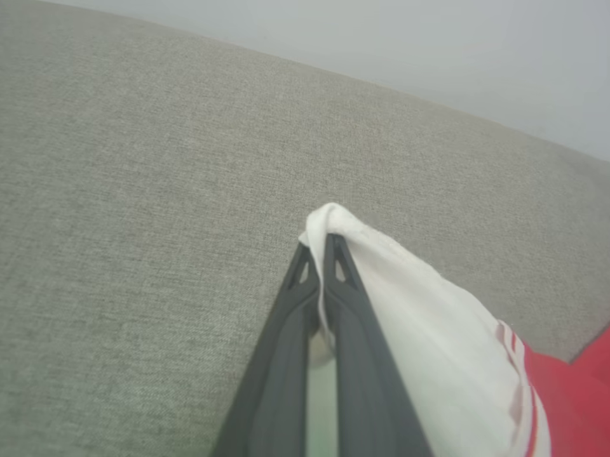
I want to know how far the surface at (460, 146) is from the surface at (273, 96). ~7.6 inches
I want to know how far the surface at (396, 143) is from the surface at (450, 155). ~2.3 inches
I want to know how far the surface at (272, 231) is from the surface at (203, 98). ~5.6 inches
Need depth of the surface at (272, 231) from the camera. ~7.5 inches
